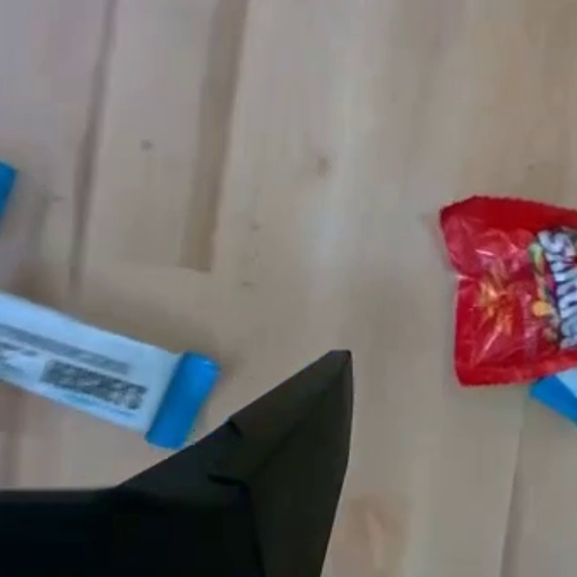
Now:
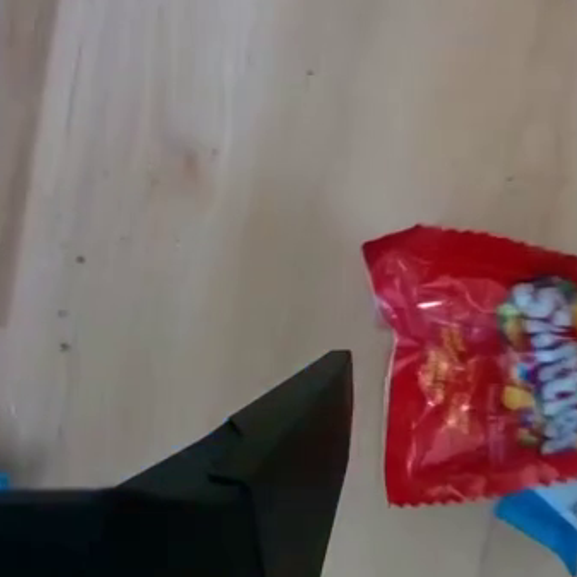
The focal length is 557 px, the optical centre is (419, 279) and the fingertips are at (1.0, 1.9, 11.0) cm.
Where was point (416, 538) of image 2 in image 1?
[478, 409]
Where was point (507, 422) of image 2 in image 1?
[537, 325]
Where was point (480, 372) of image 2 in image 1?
[517, 293]
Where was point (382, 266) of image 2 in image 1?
[450, 225]
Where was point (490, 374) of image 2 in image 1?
[524, 294]
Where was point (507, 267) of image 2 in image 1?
[533, 220]
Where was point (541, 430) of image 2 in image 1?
[559, 329]
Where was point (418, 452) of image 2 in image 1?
[477, 350]
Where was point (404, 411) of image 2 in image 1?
[467, 324]
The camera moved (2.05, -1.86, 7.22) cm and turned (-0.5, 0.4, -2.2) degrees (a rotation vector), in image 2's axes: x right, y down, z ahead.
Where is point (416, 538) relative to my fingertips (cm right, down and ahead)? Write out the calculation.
In image 1: (478, 409)
Lens distortion: small
Without the rotation = (478, 409) rotated by (0.5, -0.4, 2.2) degrees = (469, 406)
Shift in y = 406 - 538 = -132 px
Pixels from centre = 406 - 279 = 127 px
Depth = (focal length · move down - pixels from centre · move ahead) / shift = (557 · (-1.86) - 127 · 7.22) / (-132) = (-1036.02 - 916.94) / (-132) = -1952.96 / (-132) = 14.8 cm
Right of the camera = (x - centre x) · depth / focal length = (416 - 419) · 14.8 / 557 = -0.1 cm
Down from the camera = (y - centre y) · depth / focal length = (538 - 279) · 14.8 / 557 = 6.9 cm
Offset = (right, down, depth) - fingertips = (-0.1, 6.9, 14.8) - (1.0, 1.9, 11.0) = (-1.1, 5.0, 3.8) cm
If I closed now, would that point be between the fingertips? no
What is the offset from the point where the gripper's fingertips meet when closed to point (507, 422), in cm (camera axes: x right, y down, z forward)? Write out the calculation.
In image 1: (537, 325)
Lens distortion: small
Without the rotation = (537, 325) rotated by (0.5, -0.4, 2.2) degrees = (531, 324)
Shift in y = 324 - 422 = -98 px
Pixels from centre = 324 - 279 = 45 px
Depth = (focal length · move down - pixels from centre · move ahead) / shift = (557 · (-1.86) - 45 · 7.22) / (-98) = (-1036.02 - 324.9) / (-98) = -1360.92 / (-98) = 13.9 cm
Right of the camera = (x - centre x) · depth / focal length = (507 - 419) · 13.9 / 557 = 2.2 cm
Down from the camera = (y - centre y) · depth / focal length = (422 - 279) · 13.9 / 557 = 3.6 cm
Offset = (right, down, depth) - fingertips = (2.2, 3.6, 13.9) - (1.0, 1.9, 11.0) = (1.2, 1.7, 2.9) cm
If I closed now, would that point be between the fingertips? no
